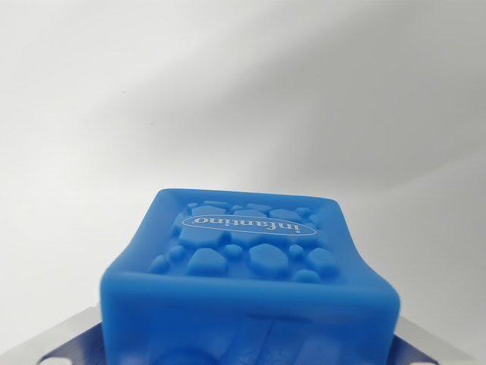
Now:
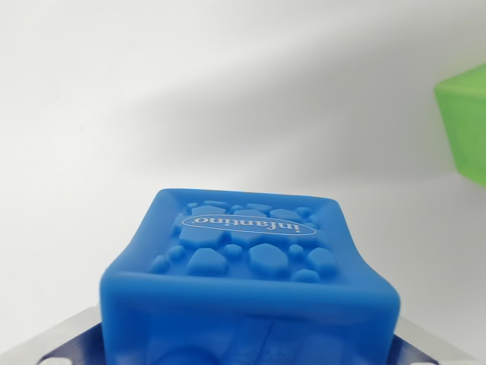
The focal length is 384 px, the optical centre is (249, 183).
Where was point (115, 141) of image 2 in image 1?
[186, 130]
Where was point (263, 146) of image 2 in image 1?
[349, 112]
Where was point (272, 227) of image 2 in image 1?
moved
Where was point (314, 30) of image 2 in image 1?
out of view
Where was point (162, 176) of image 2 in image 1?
[240, 162]
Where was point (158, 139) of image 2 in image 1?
[232, 121]
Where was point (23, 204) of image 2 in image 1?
[96, 212]
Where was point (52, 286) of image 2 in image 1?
hidden
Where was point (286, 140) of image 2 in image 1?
[375, 101]
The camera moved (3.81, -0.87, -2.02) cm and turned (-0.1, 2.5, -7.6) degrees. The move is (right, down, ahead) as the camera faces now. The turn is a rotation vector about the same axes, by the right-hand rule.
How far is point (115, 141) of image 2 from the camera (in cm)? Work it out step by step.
In image 1: (186, 130)
Lens distortion: small
Corrected for the turn = (186, 130) rotated by (0.1, -2.5, 7.6) degrees = (176, 120)
Disparity in x = 176 - 115 = 61 px
Pixels from centre = 176 - 249 = -73 px
Depth = (focal length · move right - pixels from centre · move ahead) / disparity = (384 · 3.81 - (-73) · (-2.02)) / 61 = (1463.04 - 147.46) / 61 = 1315.58 / 61 = 21.6 cm
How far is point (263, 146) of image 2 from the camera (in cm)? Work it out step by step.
In image 1: (349, 112)
Lens distortion: small
Corrected for the turn = (349, 112) rotated by (0.1, -2.5, 7.6) degrees = (340, 125)
Disparity in x = 340 - 263 = 77 px
Pixels from centre = 340 - 249 = 91 px
Depth = (focal length · move right - pixels from centre · move ahead) / disparity = (384 · 3.81 - 91 · (-2.02)) / 77 = (1463.04 - (-183.82)) / 77 = 1646.86 / 77 = 21.4 cm
